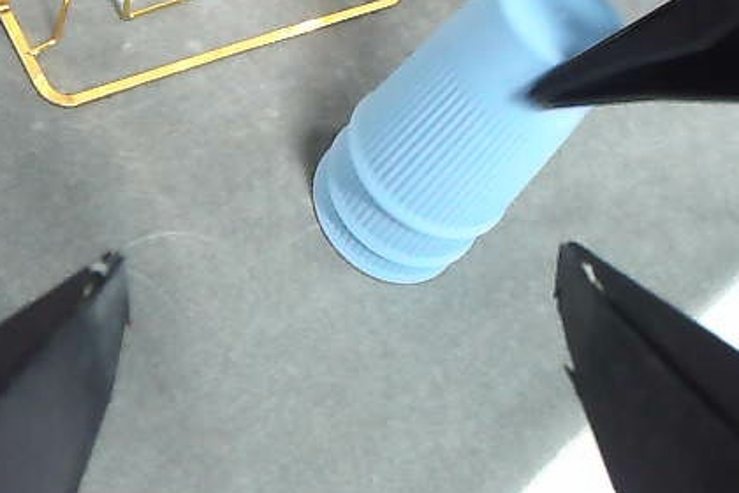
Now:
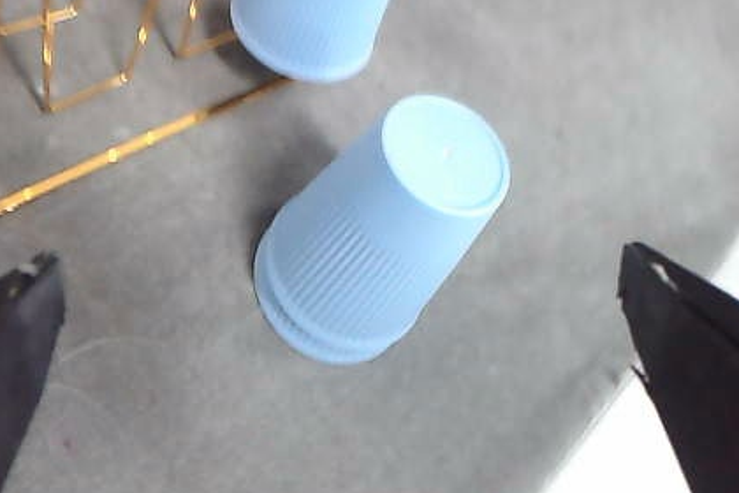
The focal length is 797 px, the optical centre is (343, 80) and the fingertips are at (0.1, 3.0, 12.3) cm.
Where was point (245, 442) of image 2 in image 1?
[297, 343]
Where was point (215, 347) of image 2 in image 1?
[273, 253]
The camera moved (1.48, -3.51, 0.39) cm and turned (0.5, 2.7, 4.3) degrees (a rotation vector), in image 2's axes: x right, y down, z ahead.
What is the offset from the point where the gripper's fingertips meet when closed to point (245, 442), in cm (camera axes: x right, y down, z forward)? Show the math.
Match in image 1: (297, 343)
Lens distortion: small
Corrected for the turn = (297, 343) rotated by (-0.5, -2.7, -4.3) degrees = (279, 356)
Shift in y = 356 - 442 = -86 px
Pixels from centre = 356 - 80 = 276 px
Depth = (focal length * move down - pixels from centre * move ahead) / shift = (797 * (-3.51) - 276 * 0.39) / (-86) = (-2797.47 - 107.64) / (-86) = -2905.11 / (-86) = 33.8 cm
Right of the camera = (x - centre x) * depth / focal length = (245 - 343) * 33.8 / 797 = -4.2 cm
Down from the camera = (y - centre y) * depth / focal length = (442 - 80) * 33.8 / 797 = 15.4 cm
Offset = (right, down, depth) - fingertips = (-4.2, 15.4, 33.8) - (0.1, 3.0, 12.3) = (-4.3, 12.4, 21.5) cm
Between the fingers? no
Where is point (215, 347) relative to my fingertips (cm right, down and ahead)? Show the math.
Match in image 1: (273, 253)
Lens distortion: small
Corrected for the turn = (273, 253) rotated by (-0.5, -2.7, -4.3) degrees = (248, 267)
Shift in y = 267 - 347 = -80 px
Pixels from centre = 267 - 80 = 187 px
Depth = (focal length * move down - pixels from centre * move ahead) / shift = (797 * (-3.51) - 187 * 0.39) / (-80) = (-2797.47 - 72.93) / (-80) = -2870.4 / (-80) = 35.9 cm
Right of the camera = (x - centre x) * depth / focal length = (215 - 343) * 35.9 / 797 = -5.8 cm
Down from the camera = (y - centre y) * depth / focal length = (347 - 80) * 35.9 / 797 = 12.0 cm
Offset = (right, down, depth) - fingertips = (-5.8, 12.0, 35.9) - (0.1, 3.0, 12.3) = (-5.9, 9.0, 23.6) cm
Between the fingers? no
